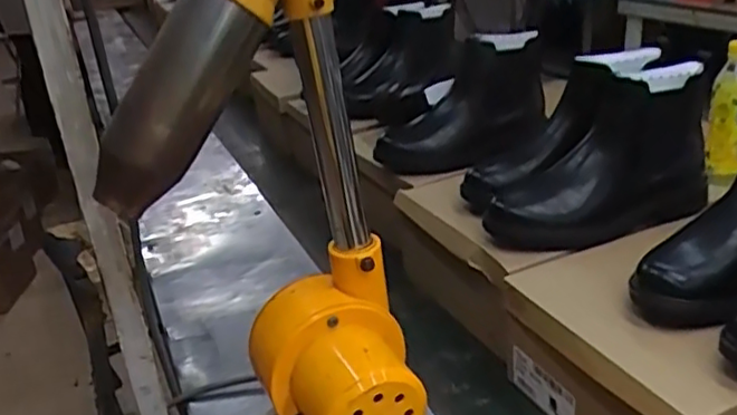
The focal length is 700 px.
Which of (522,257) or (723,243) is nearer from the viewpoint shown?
(723,243)

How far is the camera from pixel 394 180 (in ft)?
3.37

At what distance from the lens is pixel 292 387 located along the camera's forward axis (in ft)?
1.91

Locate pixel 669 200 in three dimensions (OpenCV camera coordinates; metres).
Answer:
(0.348, -0.008, 0.807)

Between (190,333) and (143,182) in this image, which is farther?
(190,333)

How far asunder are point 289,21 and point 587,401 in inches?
17.64

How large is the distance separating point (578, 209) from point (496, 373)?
0.680ft

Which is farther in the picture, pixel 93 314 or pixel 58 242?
pixel 58 242

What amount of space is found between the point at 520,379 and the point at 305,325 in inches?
11.44

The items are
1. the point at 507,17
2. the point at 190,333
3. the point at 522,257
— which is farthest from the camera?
the point at 507,17

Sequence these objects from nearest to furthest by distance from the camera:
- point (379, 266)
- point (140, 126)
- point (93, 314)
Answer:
point (140, 126) < point (379, 266) < point (93, 314)

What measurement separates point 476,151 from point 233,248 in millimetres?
414

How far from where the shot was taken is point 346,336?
586mm

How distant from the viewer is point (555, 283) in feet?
2.40

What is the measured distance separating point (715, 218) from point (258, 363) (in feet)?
1.48

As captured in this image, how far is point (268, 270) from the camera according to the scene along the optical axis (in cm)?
102.0

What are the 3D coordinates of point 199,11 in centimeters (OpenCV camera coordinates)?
(-11.8, -13.6, 48.5)

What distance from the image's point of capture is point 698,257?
647 millimetres

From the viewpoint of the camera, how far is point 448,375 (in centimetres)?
82.0

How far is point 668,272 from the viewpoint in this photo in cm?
63.6

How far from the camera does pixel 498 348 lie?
0.78m

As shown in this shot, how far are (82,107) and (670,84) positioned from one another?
616 mm

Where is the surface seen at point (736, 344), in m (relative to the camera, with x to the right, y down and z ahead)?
(0.286, 0.106, 0.543)
